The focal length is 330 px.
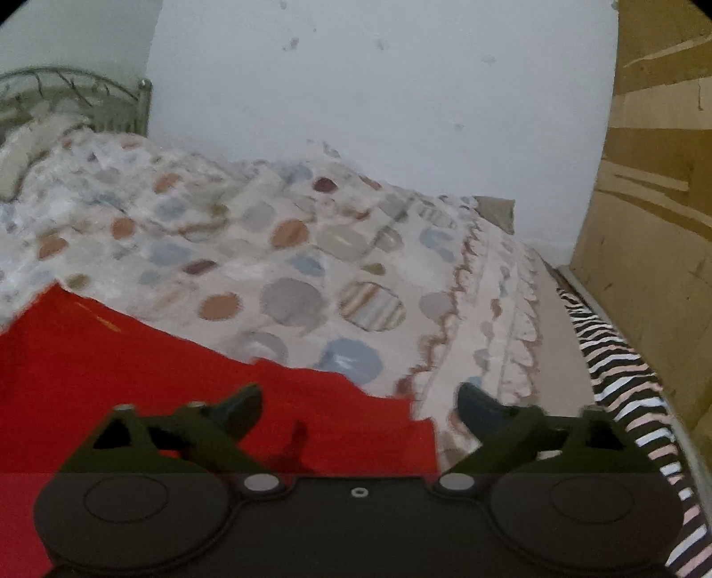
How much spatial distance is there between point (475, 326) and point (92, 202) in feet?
2.267

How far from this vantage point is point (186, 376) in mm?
228

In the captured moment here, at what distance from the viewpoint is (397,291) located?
0.418 metres

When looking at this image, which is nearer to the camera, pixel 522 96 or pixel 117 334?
pixel 117 334

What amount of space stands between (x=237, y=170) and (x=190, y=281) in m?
0.309

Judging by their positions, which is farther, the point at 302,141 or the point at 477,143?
the point at 302,141

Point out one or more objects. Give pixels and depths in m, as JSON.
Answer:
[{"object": "black-and-white striped cloth", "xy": [623, 378], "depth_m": 0.366}]

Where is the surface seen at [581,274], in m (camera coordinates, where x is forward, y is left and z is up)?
(1.065, -0.847, 0.124)

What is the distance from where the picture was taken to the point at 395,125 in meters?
1.181

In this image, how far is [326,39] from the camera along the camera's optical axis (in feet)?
3.500

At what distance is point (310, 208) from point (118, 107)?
1647 millimetres

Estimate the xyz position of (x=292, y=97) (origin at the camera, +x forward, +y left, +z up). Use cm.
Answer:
(121.8, 29.2, 91.2)

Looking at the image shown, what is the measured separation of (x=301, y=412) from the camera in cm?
21.9

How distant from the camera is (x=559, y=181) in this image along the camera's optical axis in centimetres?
108.5

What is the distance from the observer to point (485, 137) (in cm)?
110.6

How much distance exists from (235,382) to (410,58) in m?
1.351

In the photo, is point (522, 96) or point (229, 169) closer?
point (229, 169)

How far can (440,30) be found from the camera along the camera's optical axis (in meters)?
0.952
